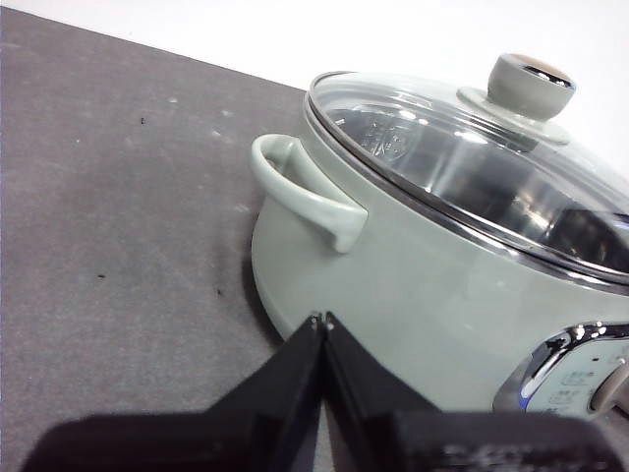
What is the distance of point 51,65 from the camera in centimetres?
50.5

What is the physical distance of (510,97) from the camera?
0.243 meters

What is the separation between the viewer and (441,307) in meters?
0.194

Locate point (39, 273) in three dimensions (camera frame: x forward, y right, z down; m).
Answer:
(0.261, -0.164, 0.022)

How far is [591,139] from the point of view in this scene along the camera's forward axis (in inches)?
37.21

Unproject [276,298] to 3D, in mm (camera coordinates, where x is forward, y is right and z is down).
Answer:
(261, -26, 36)

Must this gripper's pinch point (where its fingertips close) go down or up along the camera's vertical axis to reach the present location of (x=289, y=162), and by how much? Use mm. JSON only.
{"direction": "up", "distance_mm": 66}

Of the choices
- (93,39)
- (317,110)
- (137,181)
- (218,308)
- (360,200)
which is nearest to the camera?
(360,200)

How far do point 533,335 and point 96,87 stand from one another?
0.502 meters

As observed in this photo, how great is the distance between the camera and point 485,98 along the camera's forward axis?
258 millimetres

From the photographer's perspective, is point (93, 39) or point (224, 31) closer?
point (93, 39)

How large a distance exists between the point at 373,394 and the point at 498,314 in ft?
0.400

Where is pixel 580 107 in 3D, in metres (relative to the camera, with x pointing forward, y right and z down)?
(0.899, 0.518, -0.258)

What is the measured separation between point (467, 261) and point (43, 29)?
0.649 m

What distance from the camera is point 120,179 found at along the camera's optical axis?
1.198 feet

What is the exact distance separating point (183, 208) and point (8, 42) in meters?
0.362

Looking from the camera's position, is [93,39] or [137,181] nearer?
[137,181]

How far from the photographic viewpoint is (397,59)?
792 millimetres

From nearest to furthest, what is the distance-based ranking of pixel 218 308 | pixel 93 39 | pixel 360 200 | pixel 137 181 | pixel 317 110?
pixel 360 200
pixel 317 110
pixel 218 308
pixel 137 181
pixel 93 39

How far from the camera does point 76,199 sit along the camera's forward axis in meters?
0.327

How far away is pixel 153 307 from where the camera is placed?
0.883ft

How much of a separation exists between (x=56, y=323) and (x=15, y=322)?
0.019 metres

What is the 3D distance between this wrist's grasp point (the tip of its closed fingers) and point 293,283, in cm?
11.5

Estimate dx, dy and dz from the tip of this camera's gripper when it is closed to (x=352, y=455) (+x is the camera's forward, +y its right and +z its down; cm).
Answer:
(-5.0, 0.6, 1.4)

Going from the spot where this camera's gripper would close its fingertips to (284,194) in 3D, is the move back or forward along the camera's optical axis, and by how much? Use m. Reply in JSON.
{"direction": "forward", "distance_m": 0.060}

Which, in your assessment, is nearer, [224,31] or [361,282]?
[361,282]

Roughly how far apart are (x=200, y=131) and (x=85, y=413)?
34.8 cm
